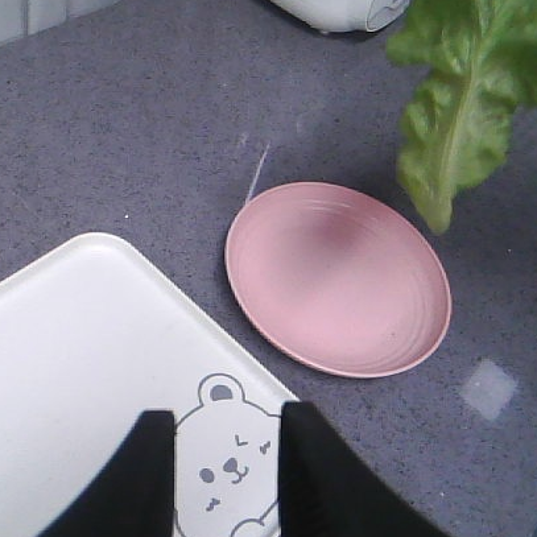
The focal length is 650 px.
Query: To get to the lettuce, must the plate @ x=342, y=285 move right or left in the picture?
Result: right
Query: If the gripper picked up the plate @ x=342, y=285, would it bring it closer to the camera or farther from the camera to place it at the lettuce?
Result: closer
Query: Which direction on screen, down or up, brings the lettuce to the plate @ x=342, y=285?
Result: down
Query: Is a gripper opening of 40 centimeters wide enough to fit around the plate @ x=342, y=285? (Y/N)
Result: Y
